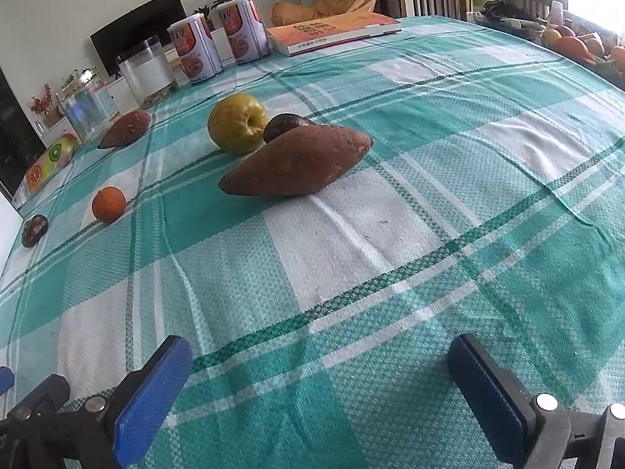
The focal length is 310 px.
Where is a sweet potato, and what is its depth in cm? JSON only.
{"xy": [306, 158], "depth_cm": 16.4}
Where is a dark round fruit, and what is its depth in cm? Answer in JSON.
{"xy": [282, 122], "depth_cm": 19.0}
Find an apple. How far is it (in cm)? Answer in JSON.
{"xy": [238, 118], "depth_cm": 20.7}
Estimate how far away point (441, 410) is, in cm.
9.6
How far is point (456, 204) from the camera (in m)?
0.156
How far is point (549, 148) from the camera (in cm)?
17.1
